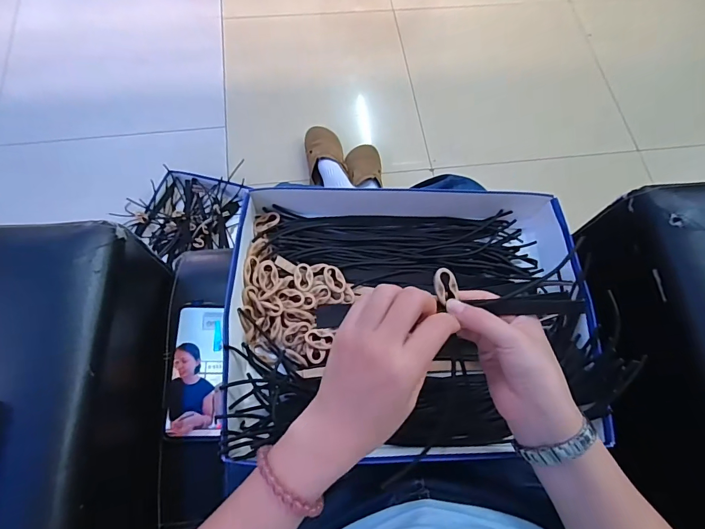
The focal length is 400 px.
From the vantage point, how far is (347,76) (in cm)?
121.8

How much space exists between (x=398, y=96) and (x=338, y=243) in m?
0.870

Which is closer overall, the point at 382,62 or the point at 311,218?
the point at 311,218

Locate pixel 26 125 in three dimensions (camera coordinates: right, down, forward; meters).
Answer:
(-0.886, -0.377, 1.100)

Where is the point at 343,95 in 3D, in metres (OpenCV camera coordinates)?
(-0.028, -0.504, 1.208)

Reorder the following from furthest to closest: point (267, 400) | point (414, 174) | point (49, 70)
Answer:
point (49, 70) > point (414, 174) > point (267, 400)

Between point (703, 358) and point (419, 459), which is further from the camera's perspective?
point (703, 358)

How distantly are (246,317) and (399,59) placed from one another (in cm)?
107.7

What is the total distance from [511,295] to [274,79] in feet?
3.562

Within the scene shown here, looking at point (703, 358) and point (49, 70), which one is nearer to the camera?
point (703, 358)

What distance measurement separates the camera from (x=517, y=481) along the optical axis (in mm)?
386

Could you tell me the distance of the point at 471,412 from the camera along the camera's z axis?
0.401 meters

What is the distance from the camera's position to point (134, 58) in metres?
1.204

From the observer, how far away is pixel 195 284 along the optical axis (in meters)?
0.565

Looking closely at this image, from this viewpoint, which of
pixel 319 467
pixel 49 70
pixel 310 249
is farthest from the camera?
pixel 49 70

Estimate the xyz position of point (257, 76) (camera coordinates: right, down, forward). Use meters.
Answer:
(-0.277, -0.548, 1.176)

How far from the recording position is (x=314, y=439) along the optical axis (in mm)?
285

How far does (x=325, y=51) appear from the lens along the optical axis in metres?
1.222

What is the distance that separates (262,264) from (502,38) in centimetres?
123.0

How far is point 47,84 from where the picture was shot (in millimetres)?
1158

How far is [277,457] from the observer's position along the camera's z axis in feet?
0.951

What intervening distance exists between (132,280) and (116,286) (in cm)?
3.8

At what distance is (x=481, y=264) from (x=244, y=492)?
1.085ft
